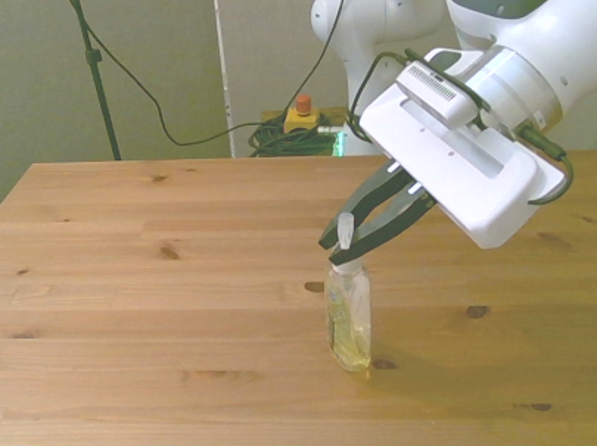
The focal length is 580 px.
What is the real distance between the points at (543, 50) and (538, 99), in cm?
3.9
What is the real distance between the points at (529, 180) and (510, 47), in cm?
11.9
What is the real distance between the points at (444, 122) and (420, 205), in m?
0.079
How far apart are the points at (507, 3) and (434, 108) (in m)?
0.104
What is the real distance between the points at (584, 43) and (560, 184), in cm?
11.9
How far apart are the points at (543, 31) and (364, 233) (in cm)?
21.8
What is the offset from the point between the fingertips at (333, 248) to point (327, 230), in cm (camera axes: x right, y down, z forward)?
-0.5, -1.6, 0.1
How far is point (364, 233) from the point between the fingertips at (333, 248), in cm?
3.7
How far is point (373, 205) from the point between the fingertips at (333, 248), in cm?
5.2
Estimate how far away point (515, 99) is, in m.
0.458
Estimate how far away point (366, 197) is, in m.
0.516
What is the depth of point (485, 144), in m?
0.464
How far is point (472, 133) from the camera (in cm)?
47.9
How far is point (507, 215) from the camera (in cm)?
42.5
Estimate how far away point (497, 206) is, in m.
0.426
